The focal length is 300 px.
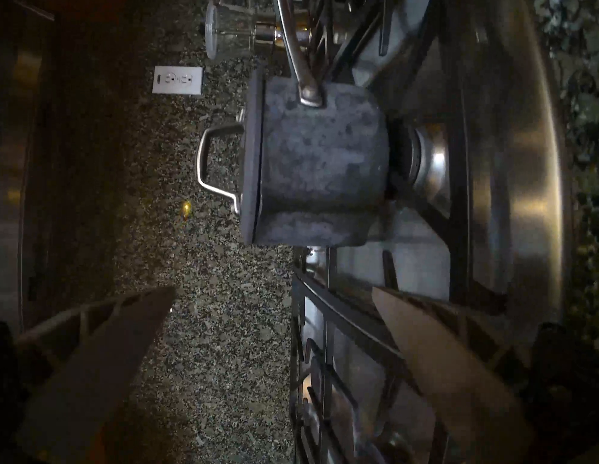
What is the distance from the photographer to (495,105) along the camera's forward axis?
0.454 feet

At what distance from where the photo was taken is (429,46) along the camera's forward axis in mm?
182

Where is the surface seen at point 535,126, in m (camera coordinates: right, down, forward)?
(0.107, -0.046, 0.119)

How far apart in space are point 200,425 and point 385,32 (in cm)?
79.2

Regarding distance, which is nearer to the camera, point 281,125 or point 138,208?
point 281,125

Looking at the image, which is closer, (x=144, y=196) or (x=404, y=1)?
(x=404, y=1)

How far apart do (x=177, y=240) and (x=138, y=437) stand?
47.2 centimetres

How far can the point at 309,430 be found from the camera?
1.494 ft

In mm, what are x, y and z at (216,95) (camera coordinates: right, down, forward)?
(-189, -316, 636)

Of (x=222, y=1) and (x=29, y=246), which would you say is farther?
(x=222, y=1)

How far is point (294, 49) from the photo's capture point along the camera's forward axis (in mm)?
203

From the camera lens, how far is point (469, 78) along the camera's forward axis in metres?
0.15

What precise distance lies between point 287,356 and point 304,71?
61.0 cm

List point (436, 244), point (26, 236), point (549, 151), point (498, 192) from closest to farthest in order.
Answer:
point (549, 151), point (498, 192), point (436, 244), point (26, 236)

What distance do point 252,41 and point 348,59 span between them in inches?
9.09

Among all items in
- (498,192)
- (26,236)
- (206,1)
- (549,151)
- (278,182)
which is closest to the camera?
(549,151)

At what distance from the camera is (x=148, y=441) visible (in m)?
0.60

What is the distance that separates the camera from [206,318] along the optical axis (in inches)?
24.85

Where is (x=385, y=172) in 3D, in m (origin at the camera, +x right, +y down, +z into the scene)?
(0.062, -0.042, 0.209)

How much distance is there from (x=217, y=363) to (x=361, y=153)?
599 mm

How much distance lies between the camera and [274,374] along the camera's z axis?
2.163ft

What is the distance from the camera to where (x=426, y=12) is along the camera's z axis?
0.18 metres

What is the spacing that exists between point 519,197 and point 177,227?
61.4 cm
